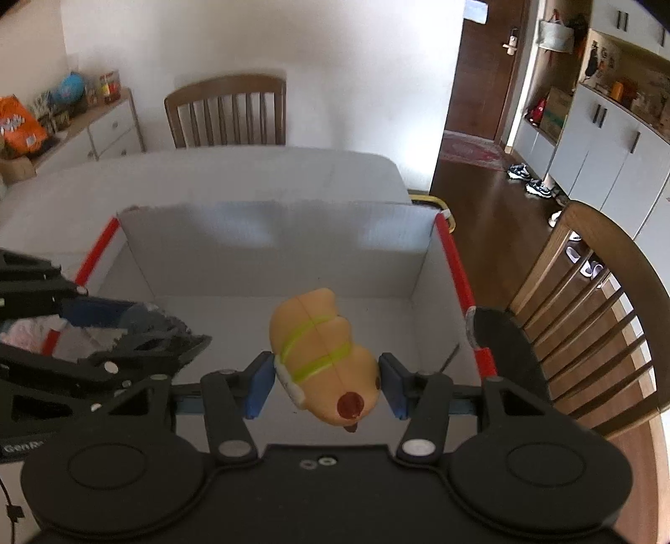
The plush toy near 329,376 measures 0.038 m across.
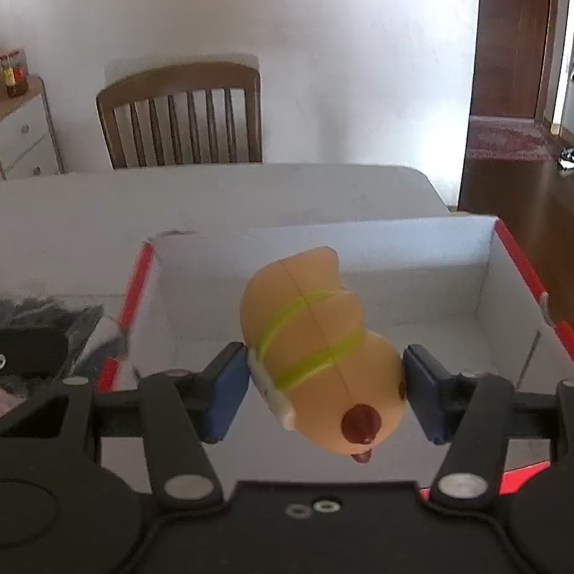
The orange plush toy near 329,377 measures 0.038 m across.
